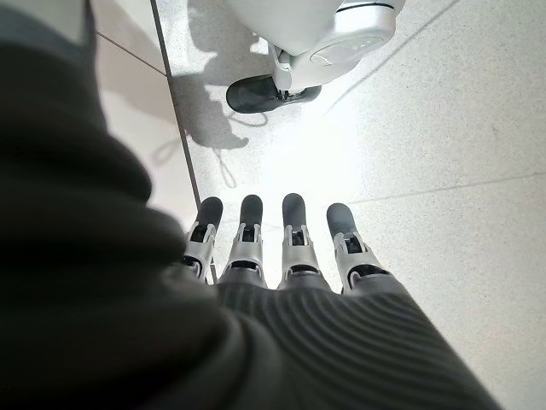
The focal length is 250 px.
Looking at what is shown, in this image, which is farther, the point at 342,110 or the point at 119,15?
the point at 342,110

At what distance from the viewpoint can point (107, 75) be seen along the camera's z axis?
249 mm

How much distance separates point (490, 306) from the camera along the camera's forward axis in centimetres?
51.9

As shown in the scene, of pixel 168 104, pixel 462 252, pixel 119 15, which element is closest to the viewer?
pixel 119 15

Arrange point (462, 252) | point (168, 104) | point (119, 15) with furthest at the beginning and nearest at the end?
point (462, 252), point (168, 104), point (119, 15)

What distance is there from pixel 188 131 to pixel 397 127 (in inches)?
15.22

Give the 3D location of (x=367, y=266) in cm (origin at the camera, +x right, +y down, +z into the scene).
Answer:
(4.1, 2.1, 8.9)

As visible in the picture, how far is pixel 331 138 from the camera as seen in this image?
1.549 feet

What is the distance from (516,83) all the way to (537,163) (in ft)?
0.505

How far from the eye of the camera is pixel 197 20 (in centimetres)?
44.0

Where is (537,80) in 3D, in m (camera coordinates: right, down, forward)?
(0.510, -0.226, 0.428)

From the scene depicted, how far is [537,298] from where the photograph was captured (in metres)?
0.507

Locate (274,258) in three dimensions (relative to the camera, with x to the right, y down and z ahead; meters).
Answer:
(0.048, 0.107, 0.527)

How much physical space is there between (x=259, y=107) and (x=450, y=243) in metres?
0.458

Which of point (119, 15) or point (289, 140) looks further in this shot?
point (289, 140)

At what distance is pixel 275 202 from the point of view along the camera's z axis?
19.83 inches

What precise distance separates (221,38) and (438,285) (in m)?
0.639

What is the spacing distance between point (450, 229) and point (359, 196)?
193 mm

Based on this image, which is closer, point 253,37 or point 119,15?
point 119,15

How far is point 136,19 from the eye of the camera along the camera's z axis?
323mm

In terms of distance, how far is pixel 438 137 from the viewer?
460 mm

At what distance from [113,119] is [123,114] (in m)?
0.021

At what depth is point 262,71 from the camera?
1.479 ft
